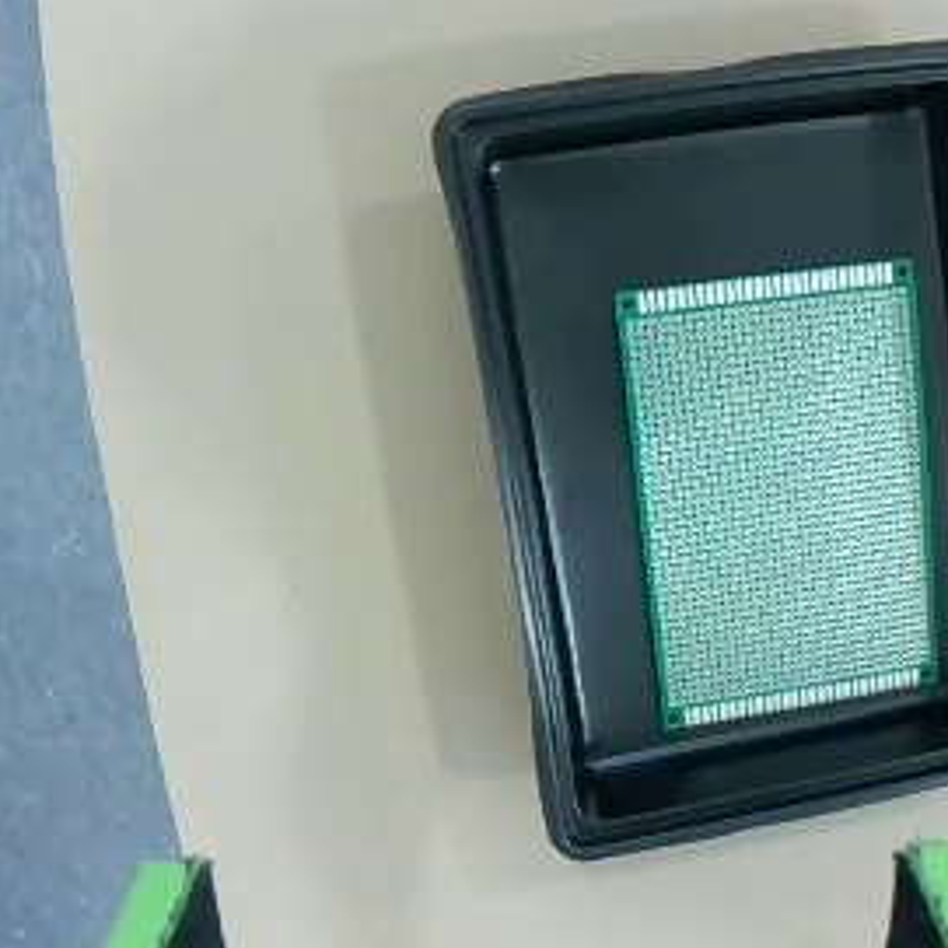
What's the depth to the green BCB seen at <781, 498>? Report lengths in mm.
The camera is 327 mm from the green BCB seen at <781, 498>.
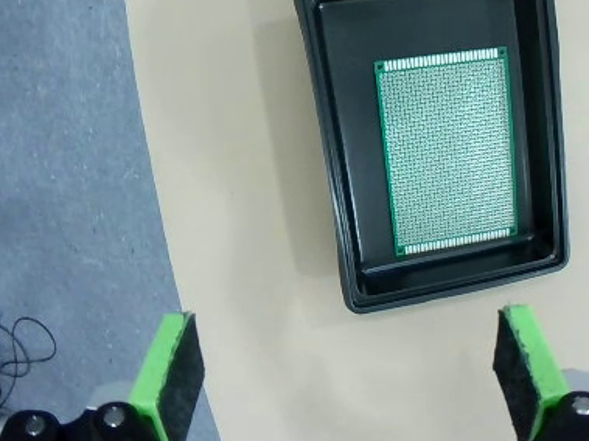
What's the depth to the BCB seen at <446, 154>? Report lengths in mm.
The camera is 327 mm from the BCB seen at <446, 154>.
